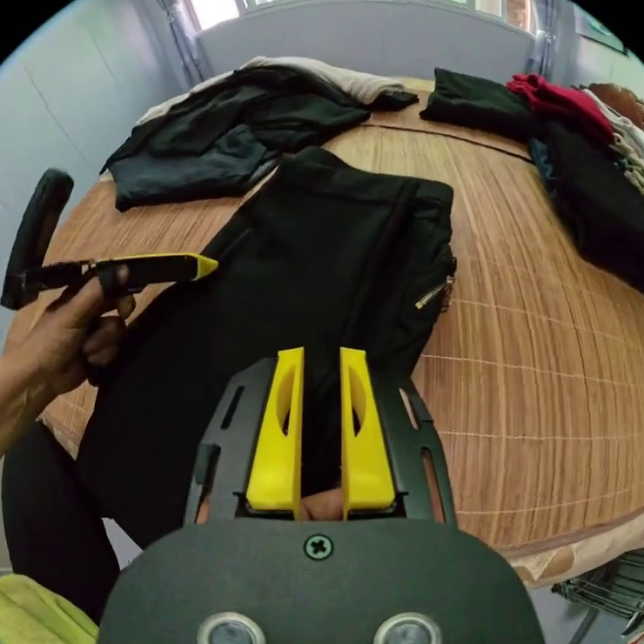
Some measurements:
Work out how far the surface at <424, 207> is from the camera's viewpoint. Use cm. 25.1 centimeters
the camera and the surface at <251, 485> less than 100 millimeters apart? Yes
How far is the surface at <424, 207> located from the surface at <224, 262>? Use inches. 8.8 inches
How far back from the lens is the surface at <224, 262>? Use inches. 9.6 inches
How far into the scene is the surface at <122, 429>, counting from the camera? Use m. 0.185 meters
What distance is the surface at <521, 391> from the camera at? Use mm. 185 millimeters
